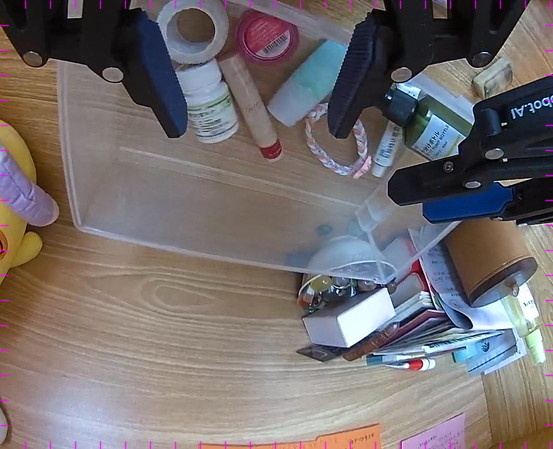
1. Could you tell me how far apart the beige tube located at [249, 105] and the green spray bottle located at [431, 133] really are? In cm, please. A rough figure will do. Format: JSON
{"estimate_cm": 11}
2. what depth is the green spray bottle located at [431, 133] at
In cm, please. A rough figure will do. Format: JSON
{"estimate_cm": 15}
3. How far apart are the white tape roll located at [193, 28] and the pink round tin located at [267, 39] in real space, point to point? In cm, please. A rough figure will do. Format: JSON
{"estimate_cm": 5}
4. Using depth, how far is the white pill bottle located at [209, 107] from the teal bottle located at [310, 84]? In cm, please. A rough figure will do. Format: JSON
{"estimate_cm": 6}
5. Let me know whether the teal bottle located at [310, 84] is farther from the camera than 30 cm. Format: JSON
{"estimate": false}
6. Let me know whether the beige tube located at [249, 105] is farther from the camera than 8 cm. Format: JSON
{"estimate": true}
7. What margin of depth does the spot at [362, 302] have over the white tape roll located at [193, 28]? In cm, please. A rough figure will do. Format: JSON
{"estimate_cm": 14}
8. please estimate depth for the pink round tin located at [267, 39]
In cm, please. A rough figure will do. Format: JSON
{"estimate_cm": 14}
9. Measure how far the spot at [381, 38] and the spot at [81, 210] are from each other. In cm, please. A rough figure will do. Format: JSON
{"estimate_cm": 18}
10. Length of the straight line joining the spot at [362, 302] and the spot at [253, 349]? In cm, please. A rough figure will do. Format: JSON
{"estimate_cm": 12}
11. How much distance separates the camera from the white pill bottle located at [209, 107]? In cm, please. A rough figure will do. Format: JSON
{"estimate_cm": 15}
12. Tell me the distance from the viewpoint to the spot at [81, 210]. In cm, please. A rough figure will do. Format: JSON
{"estimate_cm": 16}
